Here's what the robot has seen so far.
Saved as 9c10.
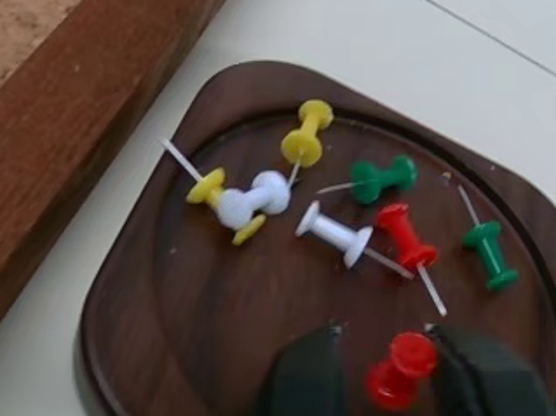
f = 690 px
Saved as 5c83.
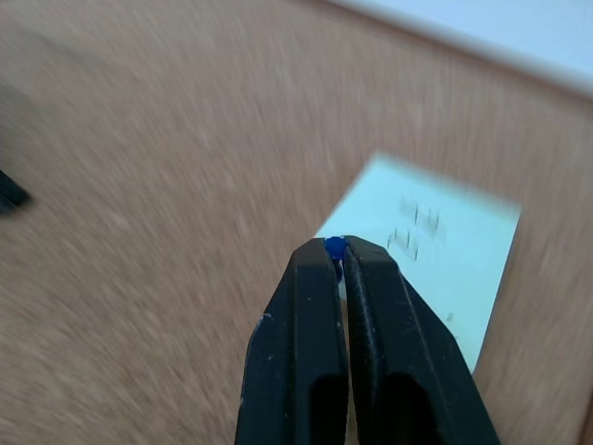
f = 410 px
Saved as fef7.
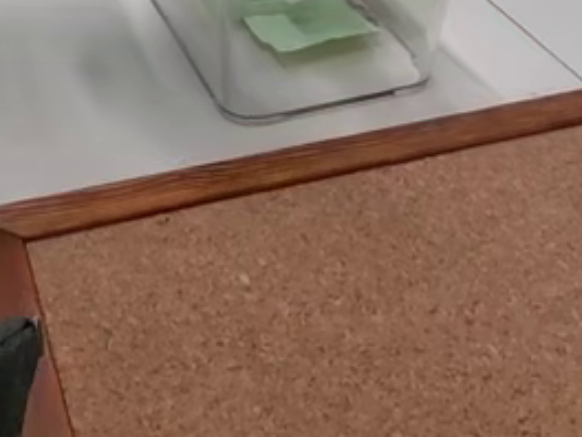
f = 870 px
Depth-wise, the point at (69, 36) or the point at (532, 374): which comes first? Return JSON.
{"value": "point at (532, 374)"}
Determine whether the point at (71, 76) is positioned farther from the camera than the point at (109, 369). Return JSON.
{"value": true}
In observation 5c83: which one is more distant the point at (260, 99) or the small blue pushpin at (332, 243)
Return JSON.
{"value": "point at (260, 99)"}
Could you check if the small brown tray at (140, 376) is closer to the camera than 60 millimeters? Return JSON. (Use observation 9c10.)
{"value": false}
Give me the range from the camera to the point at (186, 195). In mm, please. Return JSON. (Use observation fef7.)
{"value_mm": 289}
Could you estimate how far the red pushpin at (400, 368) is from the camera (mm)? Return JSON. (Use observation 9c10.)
{"value_mm": 97}
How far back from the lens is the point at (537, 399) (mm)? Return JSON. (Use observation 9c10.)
{"value_mm": 70}
